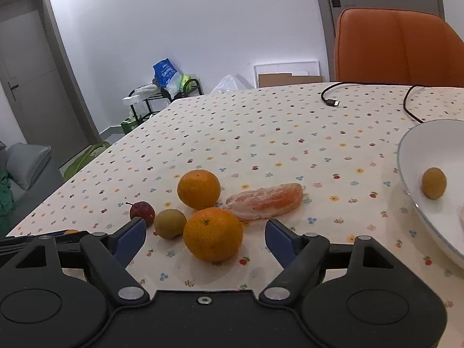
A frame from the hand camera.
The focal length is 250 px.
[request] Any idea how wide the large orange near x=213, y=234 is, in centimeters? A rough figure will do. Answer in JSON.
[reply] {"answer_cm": 4}
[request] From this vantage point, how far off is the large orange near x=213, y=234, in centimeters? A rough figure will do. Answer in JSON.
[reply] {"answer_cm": 16}
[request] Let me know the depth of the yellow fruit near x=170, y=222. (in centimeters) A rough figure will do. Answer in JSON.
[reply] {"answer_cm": 20}
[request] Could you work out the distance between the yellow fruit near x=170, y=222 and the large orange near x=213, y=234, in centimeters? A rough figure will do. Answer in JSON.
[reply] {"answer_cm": 5}
